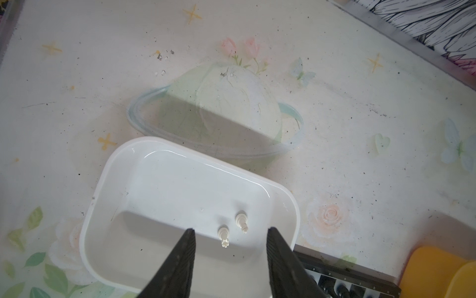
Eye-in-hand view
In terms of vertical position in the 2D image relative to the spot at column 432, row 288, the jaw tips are further up.
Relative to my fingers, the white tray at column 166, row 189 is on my left.
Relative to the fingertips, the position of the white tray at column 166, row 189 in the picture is higher.
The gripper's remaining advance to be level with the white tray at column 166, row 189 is 13.6 centimetres.
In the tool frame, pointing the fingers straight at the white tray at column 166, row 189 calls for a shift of 9.7 centimetres to the left and 8.4 centimetres down.
